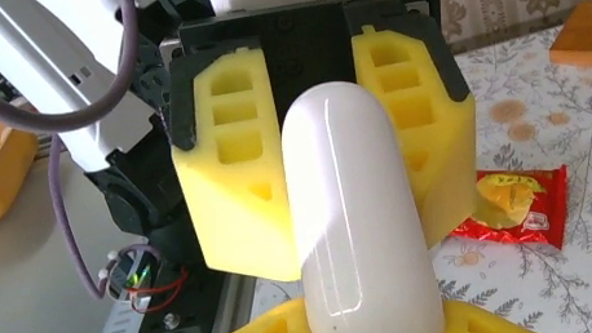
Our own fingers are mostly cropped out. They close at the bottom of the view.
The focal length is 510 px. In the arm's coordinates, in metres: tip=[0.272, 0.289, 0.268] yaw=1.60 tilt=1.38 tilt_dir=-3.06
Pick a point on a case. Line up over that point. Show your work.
Case: at (357, 244)
Spot straight below the gripper: (378, 332)
Offset right in the image ≈ 0.003 m
Offset up in the image ≈ 0.000 m
Image right, in the arm's axes = (cos(yaw), sin(yaw)) = (cos(1.60), sin(1.60)) = (-0.029, 1.000)
Image up, in the arm's axes = (-sin(yaw), cos(yaw)) = (-1.000, -0.029)
Move = offset right · image right + offset up · image up = 0.003 · (-0.029, 1.000) + 0.000 · (-1.000, -0.029) = (0.000, 0.003) m
Goal = tip + move = (0.272, 0.289) + (0.000, 0.003) = (0.272, 0.292) m
Distance to move = √(0.000² + 0.003²) = 0.003 m
Lined up already (within 0.02 m)? 0.003 < 0.02, so yes
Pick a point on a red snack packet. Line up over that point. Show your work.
Red snack packet: at (509, 205)
Spot straight below the gripper: (378, 332)
Offset right in the image ≈ 0.056 m
Offset up in the image ≈ 0.251 m
Image right, in the arm's axes = (cos(yaw), sin(yaw)) = (cos(1.60), sin(1.60)) = (-0.029, 1.000)
Image up, in the arm's axes = (-sin(yaw), cos(yaw)) = (-1.000, -0.029)
Move = offset right · image right + offset up · image up = 0.056 · (-0.029, 1.000) + 0.251 · (-1.000, -0.029) = (-0.253, 0.049) m
Goal = tip + move = (0.272, 0.289) + (-0.253, 0.049) = (0.019, 0.338) m
Distance to move = √((-0.253)² + 0.049²) = 0.258 m
Lined up already (within 0.02 m)? 0.258 ≥ 0.02, so no
